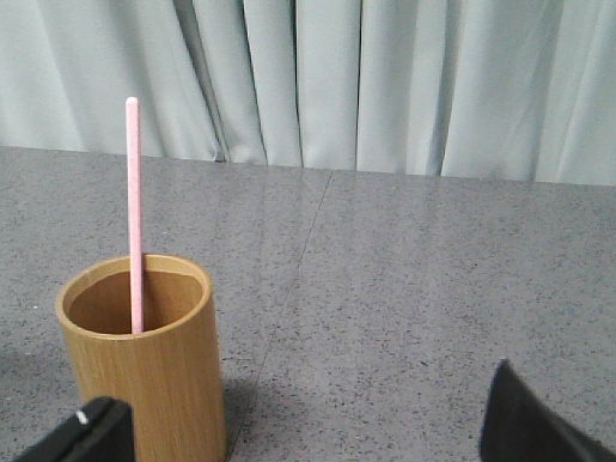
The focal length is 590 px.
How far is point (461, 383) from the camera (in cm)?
44.1
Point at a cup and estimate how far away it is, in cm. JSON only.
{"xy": [162, 370], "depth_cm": 30.3}
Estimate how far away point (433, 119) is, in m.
0.722
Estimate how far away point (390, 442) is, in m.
0.396
